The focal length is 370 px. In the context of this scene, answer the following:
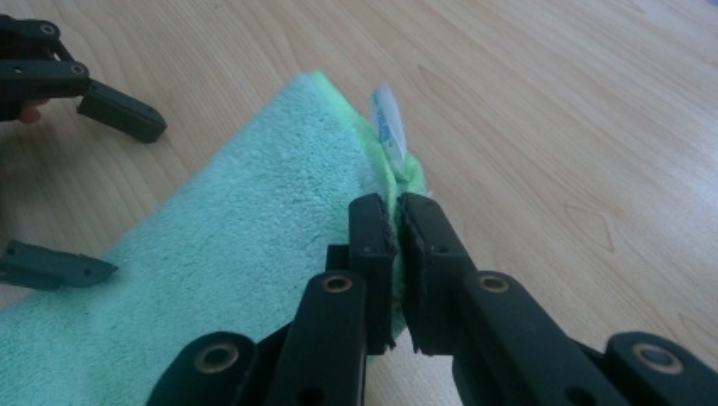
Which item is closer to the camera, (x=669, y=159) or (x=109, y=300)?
(x=109, y=300)

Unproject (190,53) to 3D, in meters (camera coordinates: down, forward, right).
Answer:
(-0.104, 0.254, -0.116)

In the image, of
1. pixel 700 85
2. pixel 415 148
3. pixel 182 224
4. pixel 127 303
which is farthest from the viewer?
pixel 700 85

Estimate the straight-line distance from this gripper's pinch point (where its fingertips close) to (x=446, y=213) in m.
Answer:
0.093

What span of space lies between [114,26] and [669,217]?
379mm

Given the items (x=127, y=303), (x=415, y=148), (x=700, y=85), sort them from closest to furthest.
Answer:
(x=127, y=303) → (x=415, y=148) → (x=700, y=85)

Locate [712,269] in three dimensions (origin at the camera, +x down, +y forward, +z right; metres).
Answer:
(0.033, 0.181, 0.175)

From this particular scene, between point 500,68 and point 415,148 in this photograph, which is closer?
point 415,148

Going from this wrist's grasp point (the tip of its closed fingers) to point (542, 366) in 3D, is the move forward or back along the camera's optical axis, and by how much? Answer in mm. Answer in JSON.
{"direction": "back", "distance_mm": 62}

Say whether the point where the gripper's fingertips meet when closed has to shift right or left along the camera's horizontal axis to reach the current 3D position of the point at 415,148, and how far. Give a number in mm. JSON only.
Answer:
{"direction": "right", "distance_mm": 25}

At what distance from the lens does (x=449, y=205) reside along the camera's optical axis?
0.653 ft

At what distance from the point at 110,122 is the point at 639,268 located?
0.950ft

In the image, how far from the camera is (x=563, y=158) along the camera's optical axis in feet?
0.696

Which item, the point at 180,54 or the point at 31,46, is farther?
the point at 180,54

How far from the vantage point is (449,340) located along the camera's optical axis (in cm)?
7.6

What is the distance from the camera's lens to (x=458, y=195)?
202mm

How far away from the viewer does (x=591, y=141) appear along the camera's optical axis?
0.217m

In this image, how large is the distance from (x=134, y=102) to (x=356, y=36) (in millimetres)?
148

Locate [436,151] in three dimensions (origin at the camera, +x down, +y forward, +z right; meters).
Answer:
(-0.030, 0.215, 0.045)

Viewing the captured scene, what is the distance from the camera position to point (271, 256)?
18.7cm

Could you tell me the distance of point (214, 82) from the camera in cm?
24.2

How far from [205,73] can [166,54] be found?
36 millimetres

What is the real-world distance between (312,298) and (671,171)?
9.28 inches

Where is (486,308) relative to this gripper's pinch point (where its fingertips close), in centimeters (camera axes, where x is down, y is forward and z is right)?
(1.2, -4.9, 1.3)

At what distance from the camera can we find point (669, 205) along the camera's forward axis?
0.198m

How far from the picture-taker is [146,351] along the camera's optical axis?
16.5 cm

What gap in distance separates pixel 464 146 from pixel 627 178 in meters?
0.092
